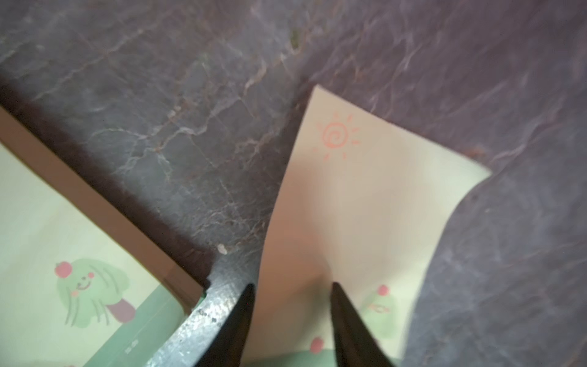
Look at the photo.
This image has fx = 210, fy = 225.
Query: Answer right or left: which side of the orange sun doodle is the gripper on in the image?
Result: left
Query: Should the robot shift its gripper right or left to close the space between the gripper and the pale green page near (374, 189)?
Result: right
